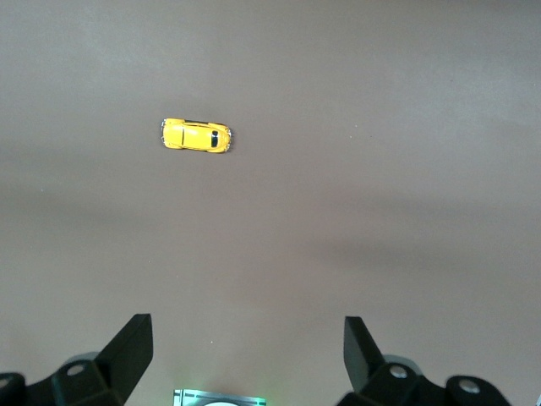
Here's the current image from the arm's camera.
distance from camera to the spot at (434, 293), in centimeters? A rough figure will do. about 61 centimeters
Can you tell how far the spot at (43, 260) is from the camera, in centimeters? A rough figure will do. about 61 centimeters
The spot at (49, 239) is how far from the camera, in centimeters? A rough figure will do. about 59 centimeters
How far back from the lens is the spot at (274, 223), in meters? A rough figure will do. about 0.58 meters
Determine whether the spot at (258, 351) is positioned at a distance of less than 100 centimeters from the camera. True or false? true
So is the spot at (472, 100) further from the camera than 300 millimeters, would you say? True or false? true
